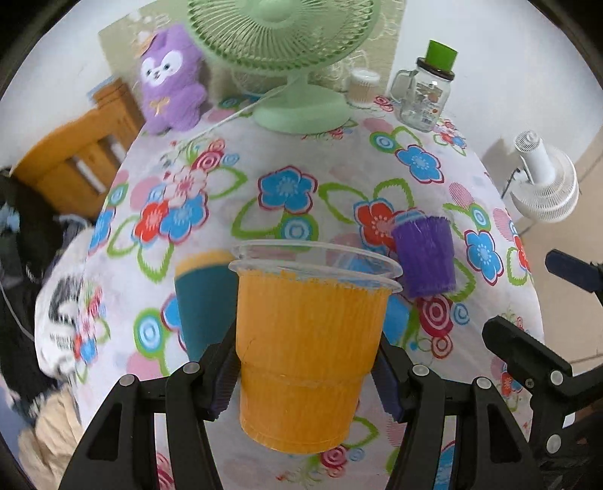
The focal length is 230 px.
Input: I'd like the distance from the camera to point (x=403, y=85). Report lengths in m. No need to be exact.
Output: 0.34m.
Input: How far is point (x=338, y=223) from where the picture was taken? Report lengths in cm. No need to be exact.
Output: 27cm.
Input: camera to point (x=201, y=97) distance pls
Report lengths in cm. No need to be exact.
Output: 31cm.
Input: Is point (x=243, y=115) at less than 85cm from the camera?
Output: Yes.
